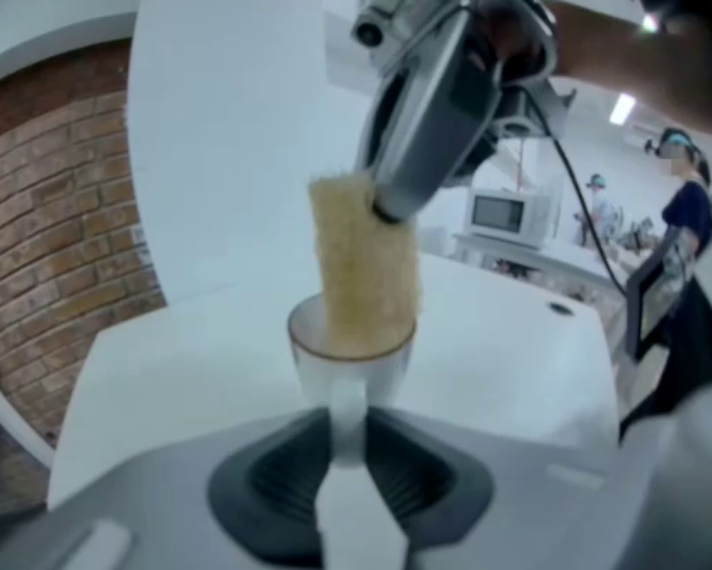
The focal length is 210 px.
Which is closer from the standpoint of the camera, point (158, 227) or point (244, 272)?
point (158, 227)

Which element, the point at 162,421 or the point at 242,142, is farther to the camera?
the point at 242,142

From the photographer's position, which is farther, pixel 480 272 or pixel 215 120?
pixel 480 272

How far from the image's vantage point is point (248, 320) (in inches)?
11.38

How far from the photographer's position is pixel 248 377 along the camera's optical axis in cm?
18.6

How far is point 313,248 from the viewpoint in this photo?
1.691 ft

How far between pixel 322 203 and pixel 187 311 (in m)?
0.362

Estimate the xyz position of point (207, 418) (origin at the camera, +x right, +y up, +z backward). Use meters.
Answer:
(-0.126, -0.113, -0.136)

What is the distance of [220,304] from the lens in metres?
0.332

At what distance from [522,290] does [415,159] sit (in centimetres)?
43.3

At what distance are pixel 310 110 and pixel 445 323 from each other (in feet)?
1.678

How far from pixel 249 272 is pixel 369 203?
0.416m

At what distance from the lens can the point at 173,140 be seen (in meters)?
0.257

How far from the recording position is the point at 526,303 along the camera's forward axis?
0.324 m

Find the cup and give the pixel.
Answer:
(349, 356)

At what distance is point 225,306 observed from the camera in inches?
12.87

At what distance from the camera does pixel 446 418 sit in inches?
5.93

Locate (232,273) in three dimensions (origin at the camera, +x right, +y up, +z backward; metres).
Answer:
(-0.257, 0.027, -0.404)
